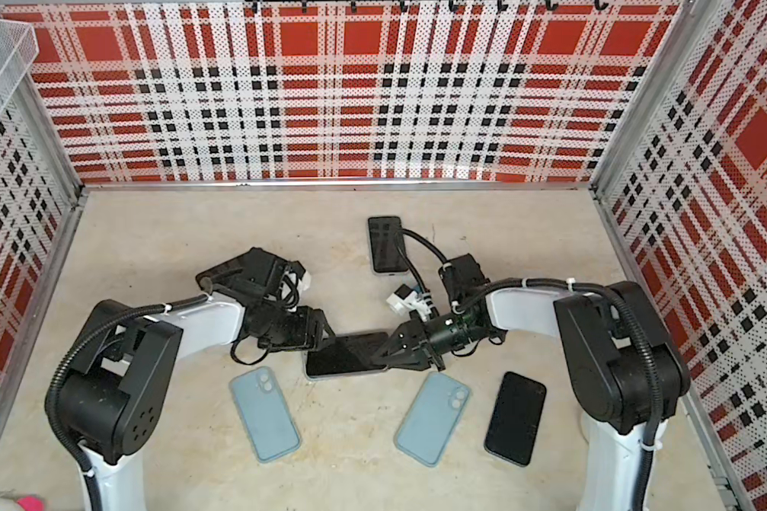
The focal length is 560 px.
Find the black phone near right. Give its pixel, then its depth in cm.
(515, 419), 89.8 cm
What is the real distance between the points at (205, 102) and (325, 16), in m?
0.301
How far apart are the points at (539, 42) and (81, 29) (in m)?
0.819
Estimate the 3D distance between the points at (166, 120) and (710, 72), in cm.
99.9
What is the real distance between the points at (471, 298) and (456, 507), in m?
0.313
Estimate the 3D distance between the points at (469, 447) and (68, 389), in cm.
61.9
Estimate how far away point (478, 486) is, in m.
0.837
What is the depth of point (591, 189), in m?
1.252
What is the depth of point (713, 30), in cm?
93.3
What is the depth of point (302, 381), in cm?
94.2
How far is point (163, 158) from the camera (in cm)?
123.6
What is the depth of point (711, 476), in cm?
85.7
